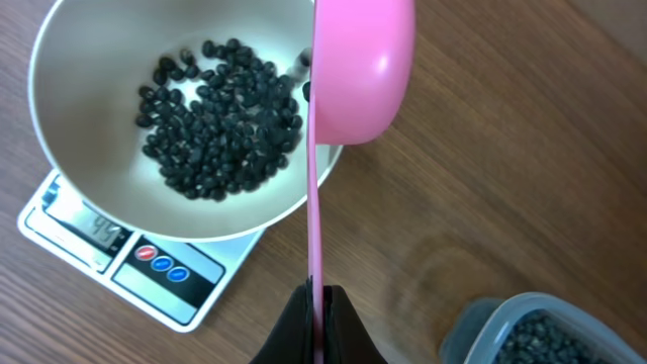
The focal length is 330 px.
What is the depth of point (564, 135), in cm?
33.1
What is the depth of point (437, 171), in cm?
30.6
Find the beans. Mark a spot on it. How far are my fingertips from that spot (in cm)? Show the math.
Where the fingertips would meet: at (319, 301), depth ≈ 9.5 cm
Beans: at (217, 121), depth ≈ 23.5 cm
Ahead = object depth − fingertip depth = 23.5 − 9.5 = 14.0 cm
Right of the fingertips ≈ -7.3 cm
Down from the fingertips ≈ -7.8 cm
Distance = √(ahead² + right² + down²) = √(14.0² + (-7.3)² + (-7.8)²) = 17.6 cm
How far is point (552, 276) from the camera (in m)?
0.318
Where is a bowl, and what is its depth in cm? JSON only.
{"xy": [81, 71], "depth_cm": 18.8}
